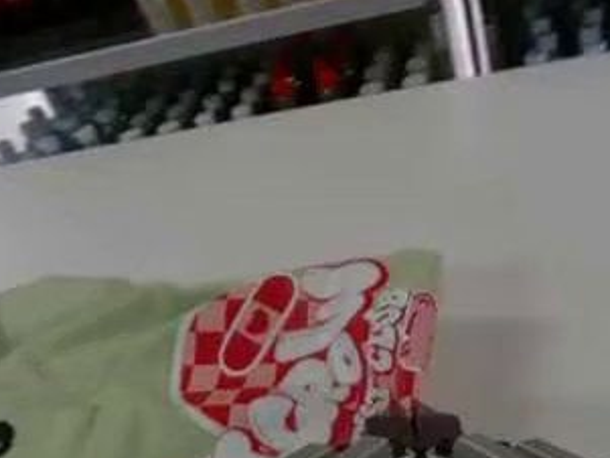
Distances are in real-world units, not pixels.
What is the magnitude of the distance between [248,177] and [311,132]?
0.185 ft

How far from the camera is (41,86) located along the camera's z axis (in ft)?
3.833

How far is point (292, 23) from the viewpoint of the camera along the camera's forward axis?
3.264 feet

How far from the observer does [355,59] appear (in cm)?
113.8

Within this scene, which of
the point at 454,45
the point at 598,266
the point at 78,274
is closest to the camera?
the point at 598,266

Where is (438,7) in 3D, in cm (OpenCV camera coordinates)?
(16.9, -27.7, 83.4)

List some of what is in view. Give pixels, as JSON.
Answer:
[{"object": "graphic", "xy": [296, 363]}]

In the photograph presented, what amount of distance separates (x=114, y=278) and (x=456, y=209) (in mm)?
176

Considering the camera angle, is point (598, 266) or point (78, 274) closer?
point (598, 266)

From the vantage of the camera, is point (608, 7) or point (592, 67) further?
point (608, 7)

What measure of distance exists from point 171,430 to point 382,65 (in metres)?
0.917

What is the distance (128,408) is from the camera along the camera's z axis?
28.2 centimetres

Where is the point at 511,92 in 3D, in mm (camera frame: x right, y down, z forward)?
(130, -85, 407)

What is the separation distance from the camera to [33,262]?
0.427m

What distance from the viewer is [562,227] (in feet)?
0.947

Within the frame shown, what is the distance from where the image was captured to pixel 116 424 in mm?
281

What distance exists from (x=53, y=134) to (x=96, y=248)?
0.982m

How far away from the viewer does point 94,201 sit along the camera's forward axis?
1.550 feet
